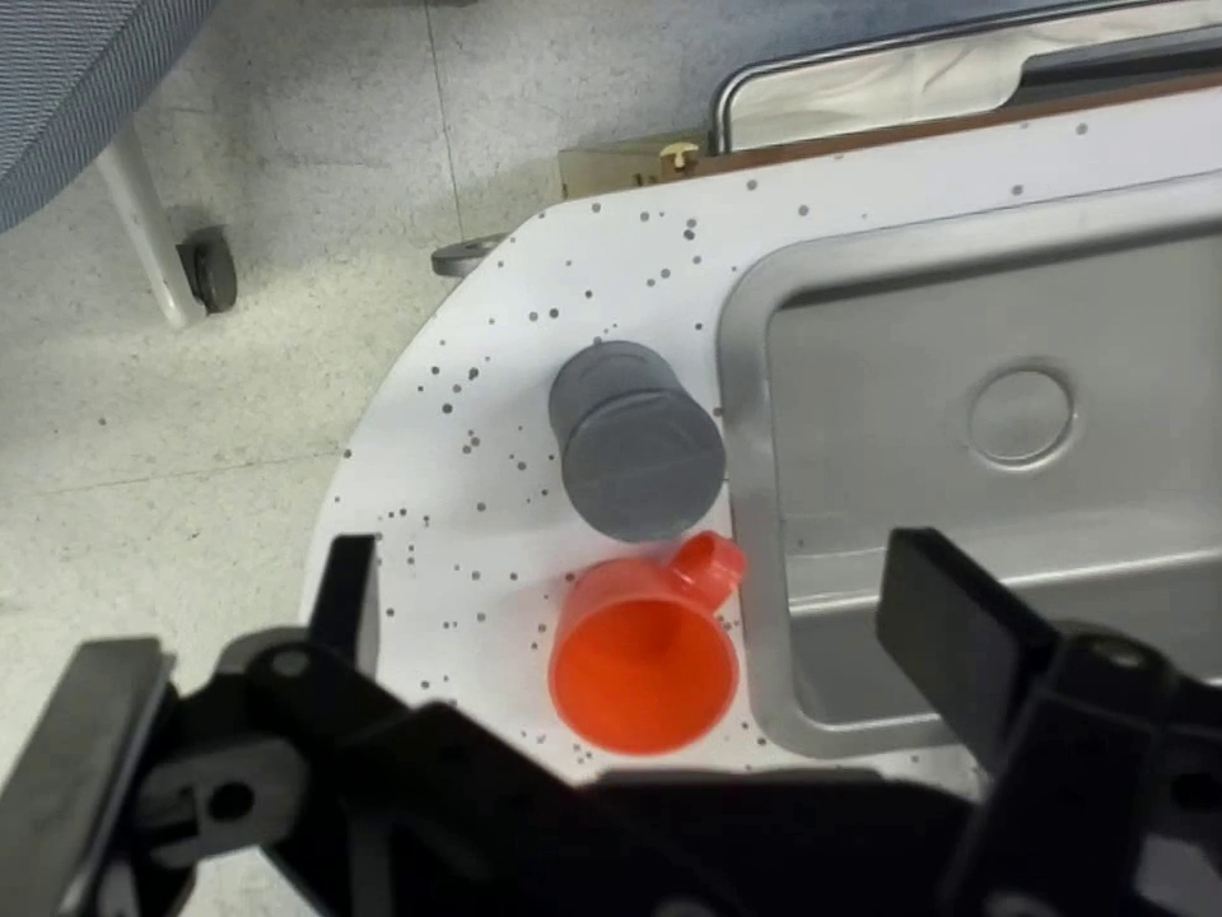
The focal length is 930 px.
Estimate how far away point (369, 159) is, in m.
0.80
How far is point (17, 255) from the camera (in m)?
0.84
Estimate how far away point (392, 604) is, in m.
0.33
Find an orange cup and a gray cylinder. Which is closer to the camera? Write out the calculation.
Orange cup: at (644, 657), depth ≈ 27.8 cm
Gray cylinder: at (638, 437), depth ≈ 24.5 cm
Depths: 24.5 < 27.8
Closer to the camera: gray cylinder
